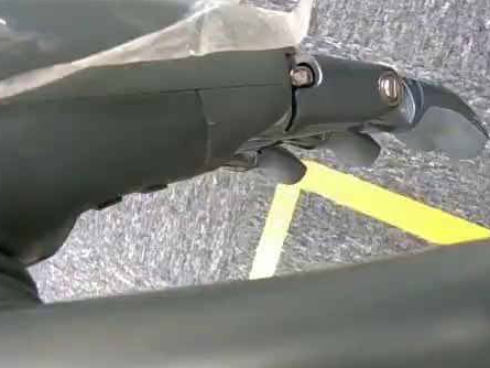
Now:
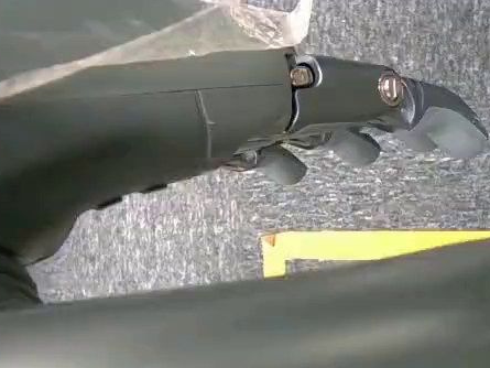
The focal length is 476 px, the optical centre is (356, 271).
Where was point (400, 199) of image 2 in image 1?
[437, 174]
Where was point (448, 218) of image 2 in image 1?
[478, 212]
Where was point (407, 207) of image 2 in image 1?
[442, 185]
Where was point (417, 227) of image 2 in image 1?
[444, 208]
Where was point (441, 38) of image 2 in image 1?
out of view
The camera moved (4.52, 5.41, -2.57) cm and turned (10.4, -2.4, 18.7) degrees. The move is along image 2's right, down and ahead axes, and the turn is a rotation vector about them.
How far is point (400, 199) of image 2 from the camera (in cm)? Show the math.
Same point in image 1: (437, 174)
Lens distortion: small
Corrected for the turn = (437, 174) rotated by (-10.4, 2.4, -18.7) degrees = (434, 236)
Parallax in y = 236 - 199 = 37 px
Pixels from centre = 236 - 271 = -35 px
Depth = (focal length * move down - pixels from centre * move ahead) / parallax = (476 * 5.41 - (-35) * (-2.57)) / 37 = (2575.16 - 89.95) / 37 = 2485.21 / 37 = 67.2 cm
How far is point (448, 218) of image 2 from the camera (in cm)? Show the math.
Same point in image 1: (478, 212)
Lens distortion: small
Corrected for the turn = (478, 212) rotated by (-10.4, 2.4, -18.7) degrees = (486, 258)
Parallax in y = 258 - 218 = 40 px
Pixels from centre = 258 - 271 = -13 px
Depth = (focal length * move down - pixels from centre * move ahead) / parallax = (476 * 5.41 - (-13) * (-2.57)) / 40 = (2575.16 - 33.41) / 40 = 2541.75 / 40 = 63.5 cm
